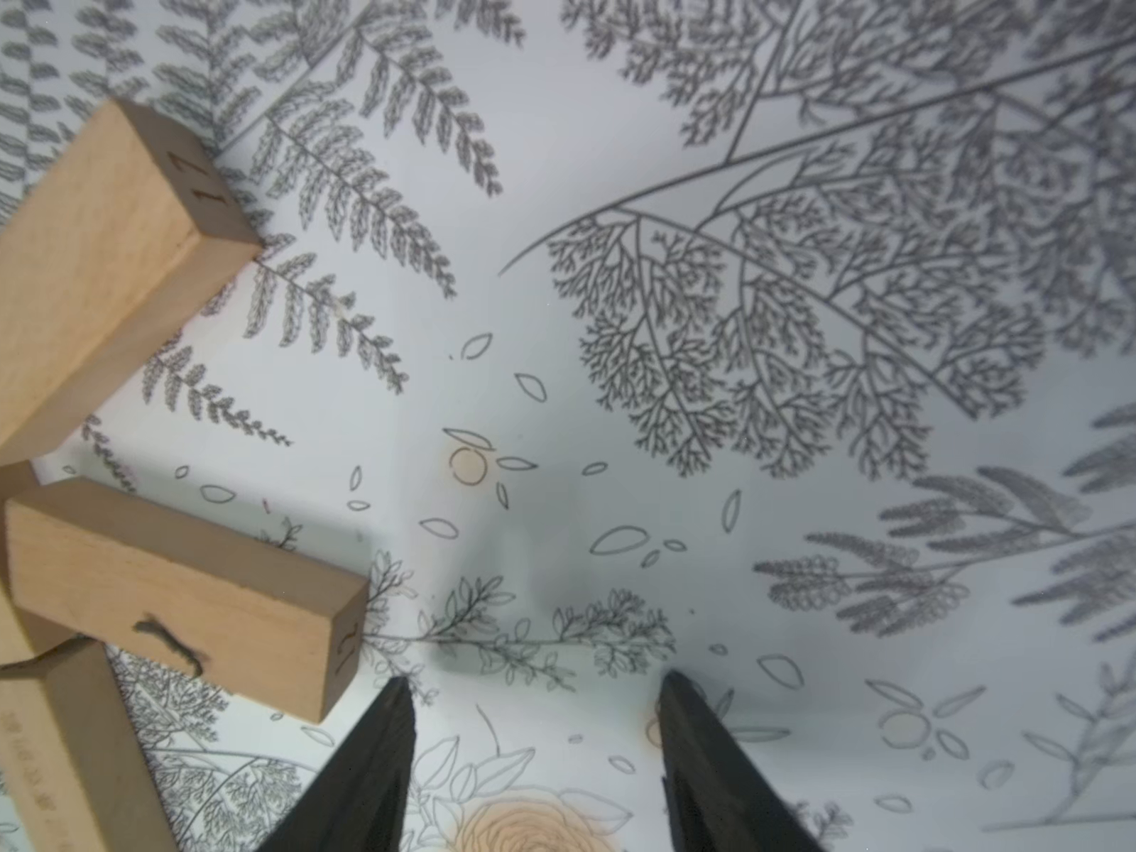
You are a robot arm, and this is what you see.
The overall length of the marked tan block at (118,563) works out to 77 mm.
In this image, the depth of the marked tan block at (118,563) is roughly 97 mm.
